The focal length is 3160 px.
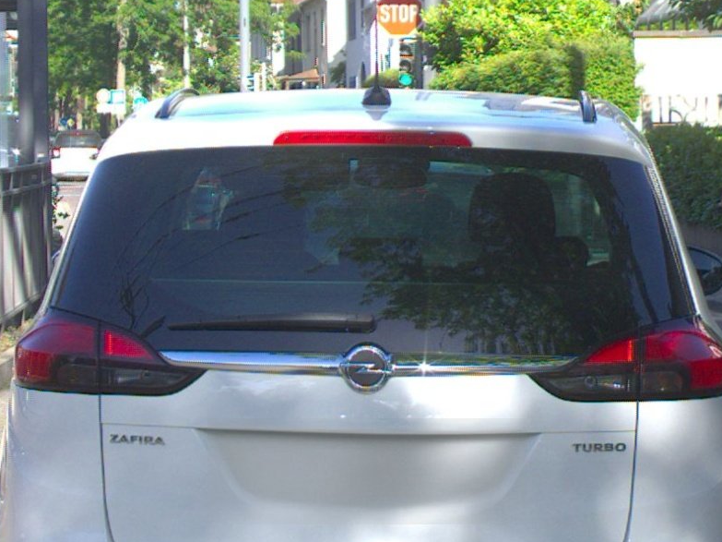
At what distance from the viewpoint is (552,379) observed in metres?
6.92

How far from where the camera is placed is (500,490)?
22.3ft

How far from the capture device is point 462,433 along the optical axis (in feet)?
22.6

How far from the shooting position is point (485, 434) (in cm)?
689

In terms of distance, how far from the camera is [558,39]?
47.0 m

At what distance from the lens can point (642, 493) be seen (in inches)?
274

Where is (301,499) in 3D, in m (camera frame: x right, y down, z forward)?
(-0.13, 0.50, 7.00)

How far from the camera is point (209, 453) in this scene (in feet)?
22.8

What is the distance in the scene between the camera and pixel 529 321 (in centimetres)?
691

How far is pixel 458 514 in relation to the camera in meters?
6.94

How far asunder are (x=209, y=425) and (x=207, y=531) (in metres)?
0.23

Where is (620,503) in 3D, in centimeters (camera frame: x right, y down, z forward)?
(57, 51, 697)

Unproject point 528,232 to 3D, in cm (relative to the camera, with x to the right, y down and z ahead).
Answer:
(37, -8, 693)
